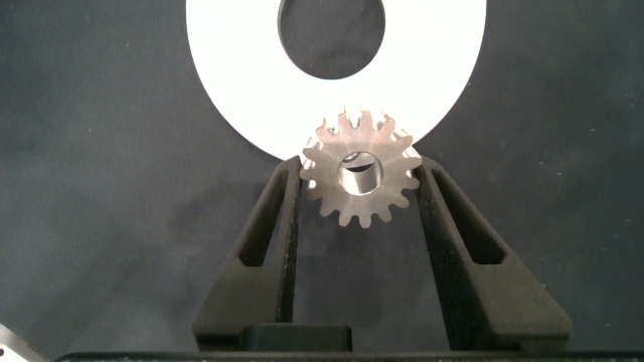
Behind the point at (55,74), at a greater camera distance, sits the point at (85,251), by 2.6 centimeters.
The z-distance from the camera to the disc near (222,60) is 15.5 centimeters.
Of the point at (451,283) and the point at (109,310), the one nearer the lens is the point at (451,283).
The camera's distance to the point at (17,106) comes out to 18.1 centimeters.
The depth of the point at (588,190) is 16.5 centimeters.
